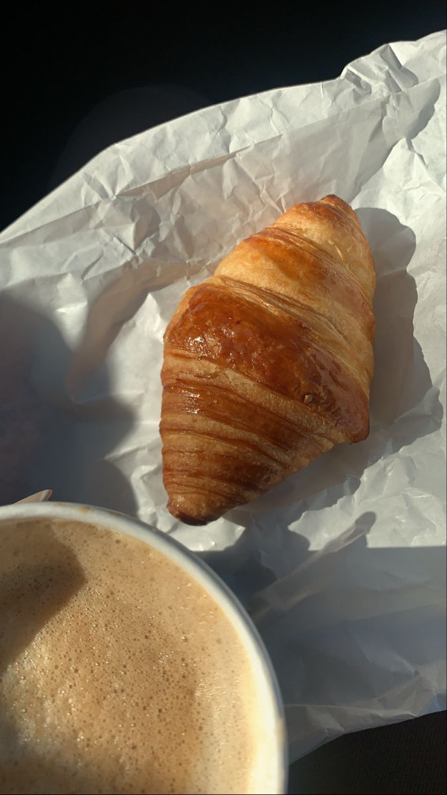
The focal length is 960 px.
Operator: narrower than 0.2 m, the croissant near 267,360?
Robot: Yep.
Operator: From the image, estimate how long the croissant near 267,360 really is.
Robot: About 0.140 m.
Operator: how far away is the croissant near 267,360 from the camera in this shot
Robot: About 0.367 m.
